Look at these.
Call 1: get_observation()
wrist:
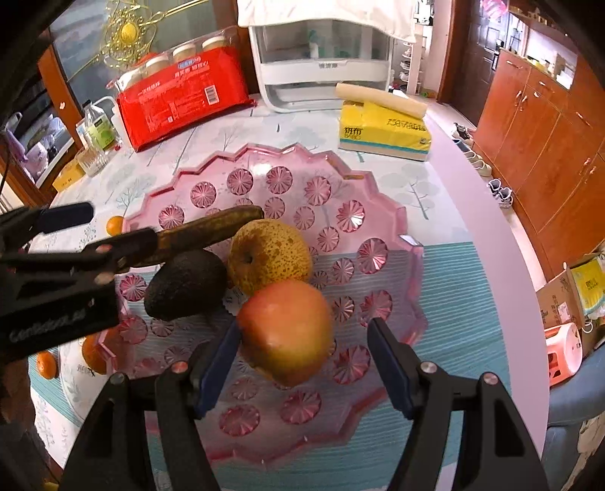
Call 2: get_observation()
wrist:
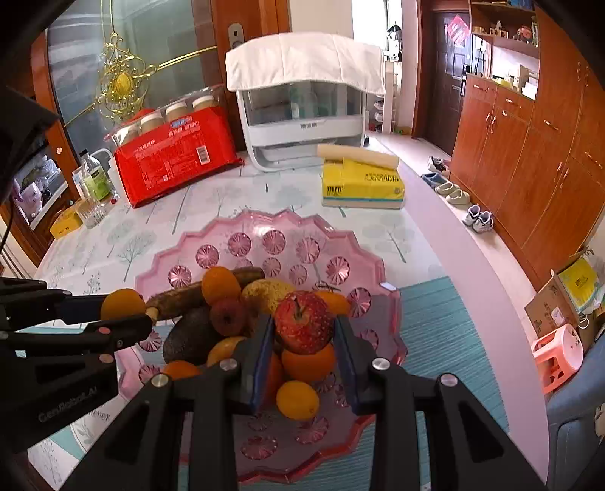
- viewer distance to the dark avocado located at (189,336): 18.2 cm
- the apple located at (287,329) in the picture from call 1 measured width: 5.5 cm
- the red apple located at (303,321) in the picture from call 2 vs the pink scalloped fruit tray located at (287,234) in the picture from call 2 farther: The pink scalloped fruit tray
